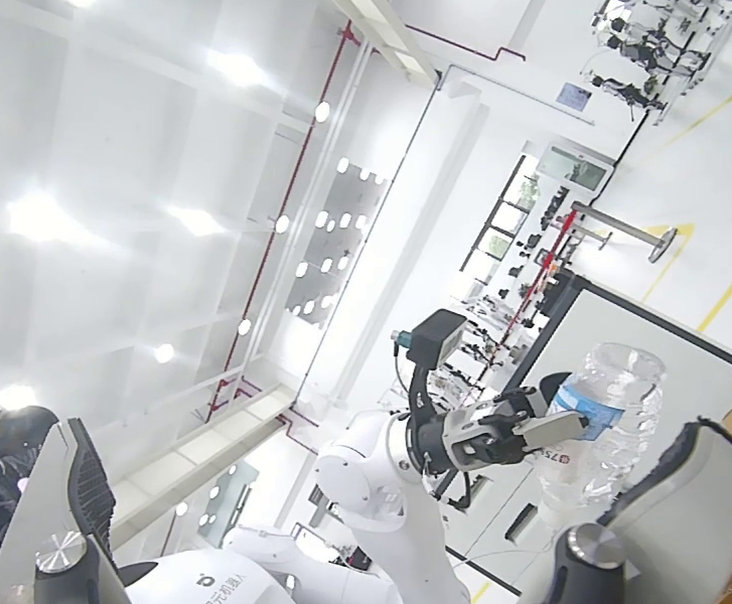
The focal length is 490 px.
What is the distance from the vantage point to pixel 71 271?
11.595 ft

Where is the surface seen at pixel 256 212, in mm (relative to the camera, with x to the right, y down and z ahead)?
(-1152, -849, 5165)

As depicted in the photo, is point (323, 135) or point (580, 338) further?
point (323, 135)

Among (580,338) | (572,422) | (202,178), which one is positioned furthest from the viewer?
(202,178)

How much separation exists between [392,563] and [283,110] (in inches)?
194.77

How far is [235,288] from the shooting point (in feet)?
17.212

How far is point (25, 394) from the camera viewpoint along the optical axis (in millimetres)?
3465

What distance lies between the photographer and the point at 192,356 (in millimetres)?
4988

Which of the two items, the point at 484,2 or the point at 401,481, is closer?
the point at 401,481

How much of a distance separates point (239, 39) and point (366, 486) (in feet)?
14.664

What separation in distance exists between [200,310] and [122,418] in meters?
1.281

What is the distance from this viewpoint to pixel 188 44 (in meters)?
3.796

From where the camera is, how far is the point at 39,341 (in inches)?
136.29

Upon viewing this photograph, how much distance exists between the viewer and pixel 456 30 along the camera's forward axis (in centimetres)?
551.8

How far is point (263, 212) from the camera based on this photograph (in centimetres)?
524.0

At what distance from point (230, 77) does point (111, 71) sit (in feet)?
3.661

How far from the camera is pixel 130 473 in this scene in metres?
4.583

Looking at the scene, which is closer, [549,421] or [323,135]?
[549,421]

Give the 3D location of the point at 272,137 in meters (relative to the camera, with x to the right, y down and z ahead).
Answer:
(-0.920, -1.531, 4.908)

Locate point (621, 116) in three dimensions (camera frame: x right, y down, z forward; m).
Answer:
(2.527, -1.785, 5.287)

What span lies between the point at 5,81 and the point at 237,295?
291.2cm

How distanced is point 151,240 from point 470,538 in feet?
12.411

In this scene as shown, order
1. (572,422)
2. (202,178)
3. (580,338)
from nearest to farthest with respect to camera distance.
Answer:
(572,422) < (580,338) < (202,178)
